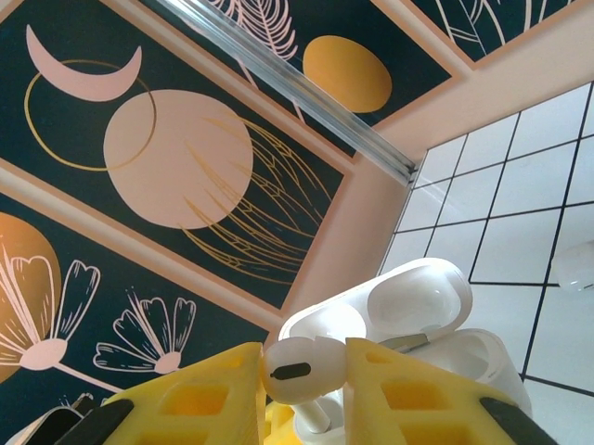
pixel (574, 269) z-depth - 36.6cm
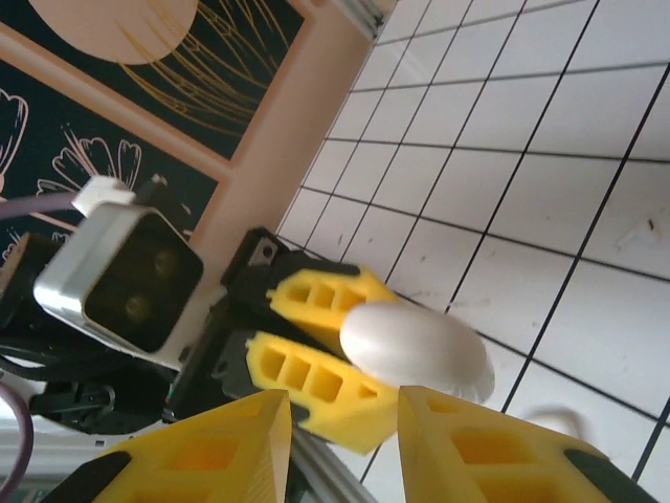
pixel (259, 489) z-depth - 6.2cm
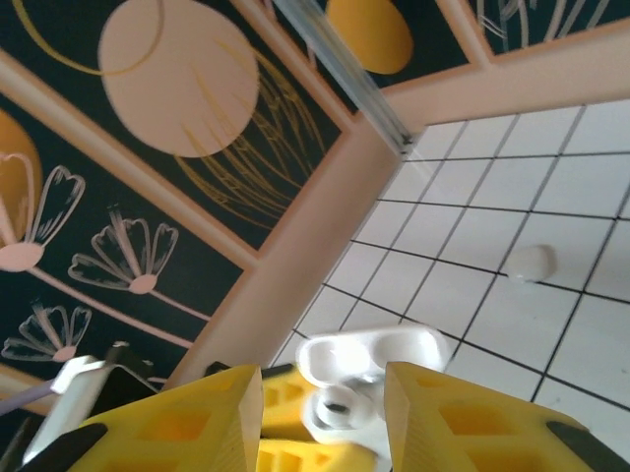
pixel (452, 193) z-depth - 64.4cm
